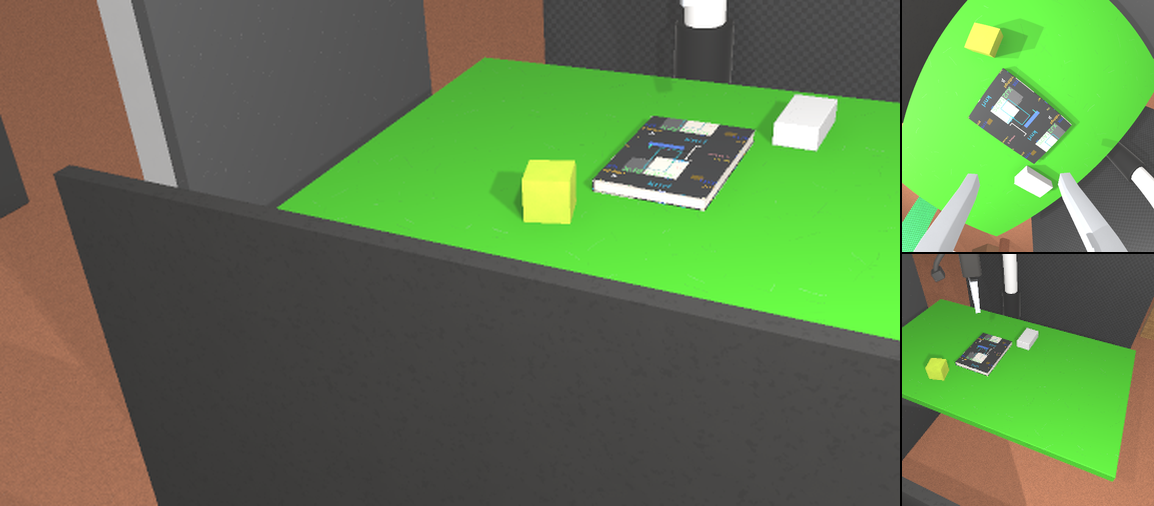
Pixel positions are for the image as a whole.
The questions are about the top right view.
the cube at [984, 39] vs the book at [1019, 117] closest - The cube.
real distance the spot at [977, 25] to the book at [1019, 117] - 20.3 cm.
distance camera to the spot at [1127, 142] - 55.9 cm.
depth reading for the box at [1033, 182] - 34.2 cm.
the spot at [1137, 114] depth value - 32.5 cm.
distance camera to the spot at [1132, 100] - 30.8 cm.
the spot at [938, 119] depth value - 30.1 cm.
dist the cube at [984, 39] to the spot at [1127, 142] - 70.3 cm.
